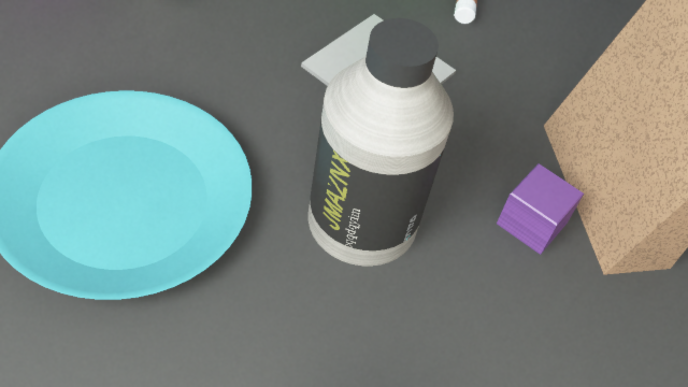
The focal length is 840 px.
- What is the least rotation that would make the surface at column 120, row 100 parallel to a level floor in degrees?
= 29
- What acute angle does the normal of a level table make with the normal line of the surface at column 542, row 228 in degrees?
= 90
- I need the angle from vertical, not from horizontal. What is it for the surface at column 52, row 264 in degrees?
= 62
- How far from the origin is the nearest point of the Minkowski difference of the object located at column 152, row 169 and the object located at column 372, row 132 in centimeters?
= 3.1
